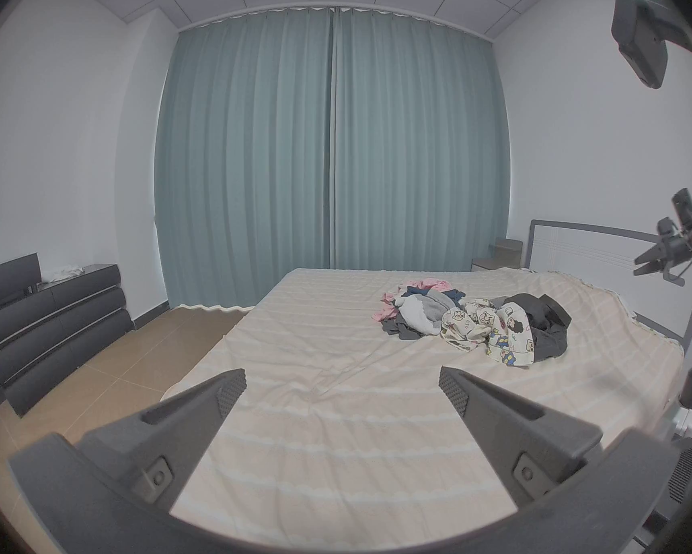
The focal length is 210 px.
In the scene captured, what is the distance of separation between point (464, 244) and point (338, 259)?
1.16 m

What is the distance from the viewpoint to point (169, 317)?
1.52m

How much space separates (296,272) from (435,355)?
1.08 m

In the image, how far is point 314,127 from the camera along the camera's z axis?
138.1 cm

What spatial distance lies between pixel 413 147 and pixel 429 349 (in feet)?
5.21

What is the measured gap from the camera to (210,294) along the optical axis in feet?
5.65

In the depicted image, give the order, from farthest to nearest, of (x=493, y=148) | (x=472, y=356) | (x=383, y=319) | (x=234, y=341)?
(x=493, y=148) → (x=383, y=319) → (x=234, y=341) → (x=472, y=356)

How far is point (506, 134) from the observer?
145.2 cm

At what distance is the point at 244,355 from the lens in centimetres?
53.2

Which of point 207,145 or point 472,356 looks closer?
point 472,356

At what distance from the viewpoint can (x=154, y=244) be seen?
143.9 centimetres

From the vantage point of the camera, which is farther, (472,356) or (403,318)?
(403,318)

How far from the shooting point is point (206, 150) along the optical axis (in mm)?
1344

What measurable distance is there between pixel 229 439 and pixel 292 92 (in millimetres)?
2026

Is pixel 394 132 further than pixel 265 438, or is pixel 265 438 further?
pixel 394 132

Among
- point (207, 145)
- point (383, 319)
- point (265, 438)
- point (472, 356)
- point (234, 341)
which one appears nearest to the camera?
point (265, 438)

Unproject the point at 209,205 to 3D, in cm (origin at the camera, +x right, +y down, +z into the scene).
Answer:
(-113.9, -59.2, 148.5)

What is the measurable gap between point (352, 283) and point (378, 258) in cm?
59.2

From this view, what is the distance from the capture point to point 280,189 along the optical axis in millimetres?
1509

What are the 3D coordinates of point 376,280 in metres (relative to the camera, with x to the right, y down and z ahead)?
(0.187, 0.023, 1.255)

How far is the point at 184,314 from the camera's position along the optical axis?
160.8cm

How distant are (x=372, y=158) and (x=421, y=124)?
54.1cm

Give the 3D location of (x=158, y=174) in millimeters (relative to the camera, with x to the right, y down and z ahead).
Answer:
(-1665, -892, 1313)
